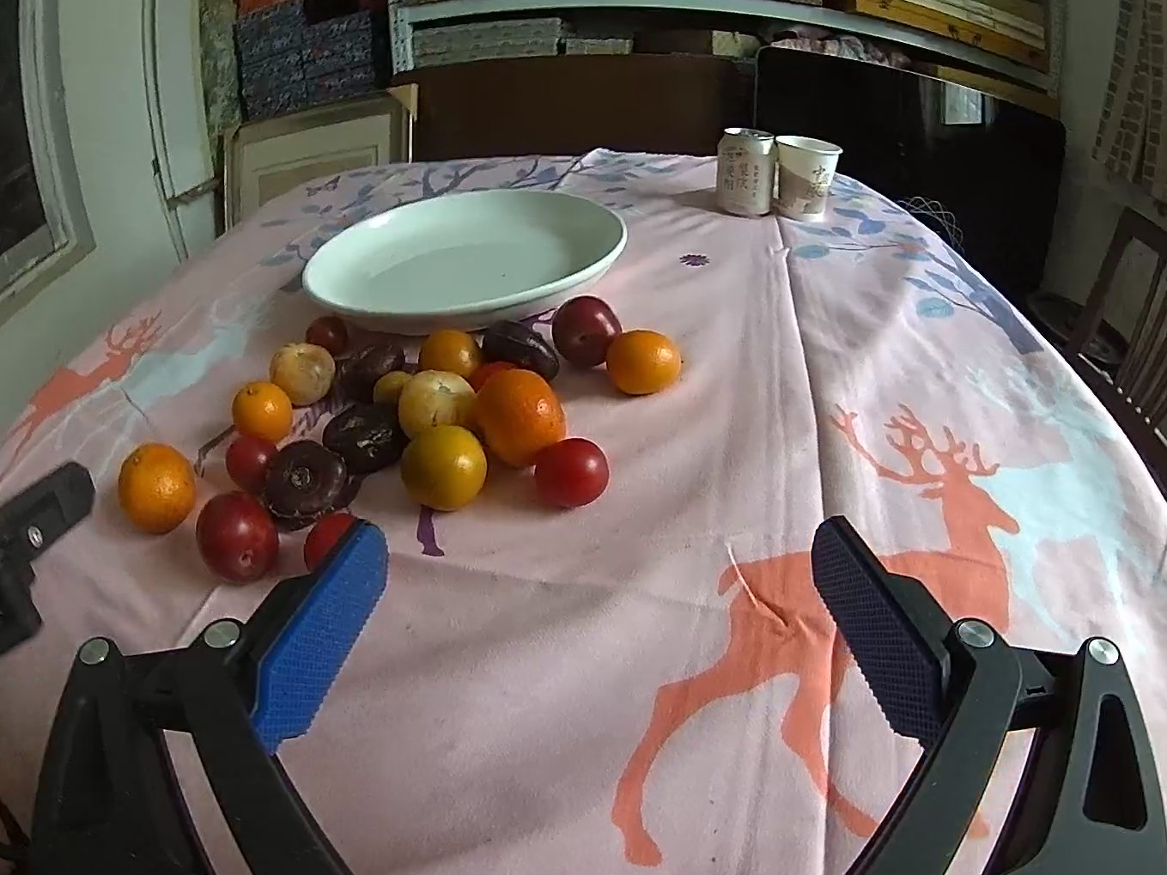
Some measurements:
A helper must lay a rope straight from the camera to one object. Which requires the shortest rope, the red tomato at (571,469) or the can at (743,151)?
1) the red tomato
2) the can
1)
To hold on to the paper cup at (805,159) with a single half-width crop, which side should I cut away, right or left?
1) right
2) left
2)
If this photo were printed on thin paper and held up to a light, would the paper cup at (805,159) look to the right or left of the red tomato at (571,469) when seen from the back?
1) left
2) right
1)
If the two were slid sideways, each keeping its distance from the camera, until they overlapped in the picture, which of the red tomato at (571,469) or the can at (743,151) would be on top?
1) the can
2) the red tomato
2)
Starting a slow downward pan at the top of the picture, which would a viewer see before the other: the paper cup at (805,159) or the red tomato at (571,469)?
1) the paper cup
2) the red tomato
1)
If a printer prints this photo starting from its top edge, which of the paper cup at (805,159) or the red tomato at (571,469) gets printed first?
1) the paper cup
2) the red tomato
1)
